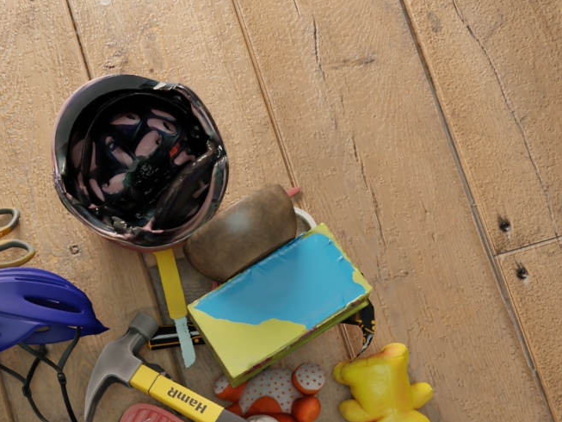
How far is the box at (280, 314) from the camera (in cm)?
105.4
